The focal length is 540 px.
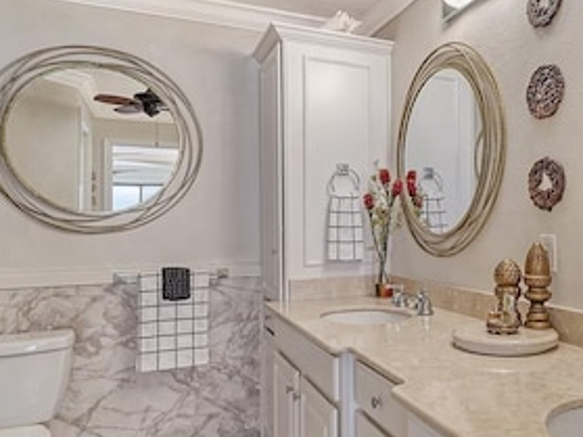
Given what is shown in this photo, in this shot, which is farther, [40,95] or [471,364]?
[40,95]

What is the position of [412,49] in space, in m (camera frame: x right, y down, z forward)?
(0.60, -0.83, 2.55)

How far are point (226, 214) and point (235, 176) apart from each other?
0.21 meters

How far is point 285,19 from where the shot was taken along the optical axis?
318cm

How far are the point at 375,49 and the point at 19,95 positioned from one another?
166 cm

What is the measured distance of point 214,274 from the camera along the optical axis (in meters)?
3.03

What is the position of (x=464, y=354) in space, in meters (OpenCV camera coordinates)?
(0.48, 0.38, 1.42)

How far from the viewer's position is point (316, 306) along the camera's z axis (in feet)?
8.10

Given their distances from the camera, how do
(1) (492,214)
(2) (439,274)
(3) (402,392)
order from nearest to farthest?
1. (3) (402,392)
2. (1) (492,214)
3. (2) (439,274)

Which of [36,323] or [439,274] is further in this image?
[36,323]

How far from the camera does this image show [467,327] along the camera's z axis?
166 centimetres

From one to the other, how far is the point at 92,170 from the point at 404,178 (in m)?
1.51

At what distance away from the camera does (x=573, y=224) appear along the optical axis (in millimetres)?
1438

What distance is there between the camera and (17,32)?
2.92 metres

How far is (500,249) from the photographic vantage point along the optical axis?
5.97 feet

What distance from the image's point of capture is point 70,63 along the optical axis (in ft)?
9.72

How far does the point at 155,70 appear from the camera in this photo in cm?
303

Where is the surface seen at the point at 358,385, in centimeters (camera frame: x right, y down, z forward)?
(20, 48, 155)

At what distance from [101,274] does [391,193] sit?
1.47 m

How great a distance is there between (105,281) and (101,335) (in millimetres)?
261

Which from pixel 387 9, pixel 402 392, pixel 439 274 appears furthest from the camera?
pixel 387 9

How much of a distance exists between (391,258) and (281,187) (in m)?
0.65

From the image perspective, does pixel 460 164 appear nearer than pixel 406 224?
Yes
